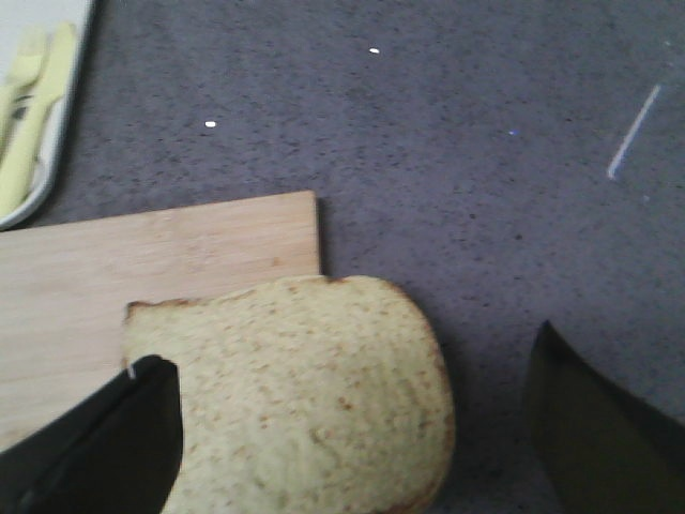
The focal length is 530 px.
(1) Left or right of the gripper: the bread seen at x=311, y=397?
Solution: left
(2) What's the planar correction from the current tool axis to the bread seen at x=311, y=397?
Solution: 16 mm left and 75 mm down
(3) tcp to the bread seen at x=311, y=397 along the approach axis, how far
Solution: 98 mm
